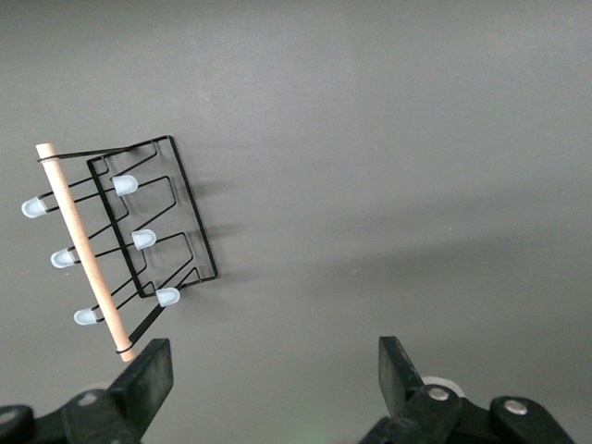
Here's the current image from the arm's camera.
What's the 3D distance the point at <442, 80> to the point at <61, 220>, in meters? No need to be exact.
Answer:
Estimated: 0.60 m.
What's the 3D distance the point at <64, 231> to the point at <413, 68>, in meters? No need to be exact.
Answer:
Estimated: 0.57 m.
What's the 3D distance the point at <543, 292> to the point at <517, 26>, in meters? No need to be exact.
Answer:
Estimated: 0.39 m.
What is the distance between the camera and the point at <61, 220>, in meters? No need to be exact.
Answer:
About 0.55 m from the camera.
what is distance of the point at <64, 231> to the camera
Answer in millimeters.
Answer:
I'd estimate 558 mm.
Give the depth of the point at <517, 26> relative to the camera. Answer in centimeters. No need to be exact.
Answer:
47 cm.
